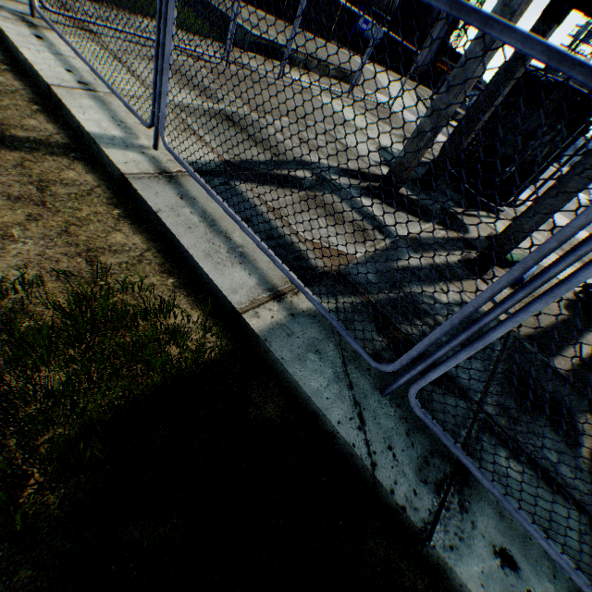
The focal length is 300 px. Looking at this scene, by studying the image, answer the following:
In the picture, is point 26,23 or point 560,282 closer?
point 560,282

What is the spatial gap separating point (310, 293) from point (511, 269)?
1.50 m

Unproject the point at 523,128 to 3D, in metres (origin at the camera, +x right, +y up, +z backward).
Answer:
(5.61, 4.15, -7.32)

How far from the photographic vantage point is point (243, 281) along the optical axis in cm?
273

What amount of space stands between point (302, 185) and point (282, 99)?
434 centimetres

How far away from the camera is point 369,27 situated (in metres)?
28.0

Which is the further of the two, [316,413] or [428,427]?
[428,427]

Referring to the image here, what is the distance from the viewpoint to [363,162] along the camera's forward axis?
261 inches

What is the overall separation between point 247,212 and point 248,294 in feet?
4.29

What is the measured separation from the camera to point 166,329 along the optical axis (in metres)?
2.19

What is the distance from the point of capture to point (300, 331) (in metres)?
2.60

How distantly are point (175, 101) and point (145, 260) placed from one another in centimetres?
356

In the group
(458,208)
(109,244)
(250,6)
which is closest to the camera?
(109,244)

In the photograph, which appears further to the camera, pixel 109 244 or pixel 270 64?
pixel 270 64

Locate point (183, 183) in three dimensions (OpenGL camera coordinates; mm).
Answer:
(-1278, 1278, -3367)

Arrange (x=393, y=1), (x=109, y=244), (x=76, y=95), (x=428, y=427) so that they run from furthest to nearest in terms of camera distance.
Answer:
(x=393, y=1), (x=76, y=95), (x=109, y=244), (x=428, y=427)

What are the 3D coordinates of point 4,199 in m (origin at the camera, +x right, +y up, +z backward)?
(-2.46, 0.82, -2.50)

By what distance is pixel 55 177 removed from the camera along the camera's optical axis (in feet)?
9.52

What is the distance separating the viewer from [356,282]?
3438mm

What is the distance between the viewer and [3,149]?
2865 mm

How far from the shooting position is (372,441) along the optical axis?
7.13 ft

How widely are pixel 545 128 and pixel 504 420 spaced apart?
7.28 m

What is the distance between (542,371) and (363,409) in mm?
2995
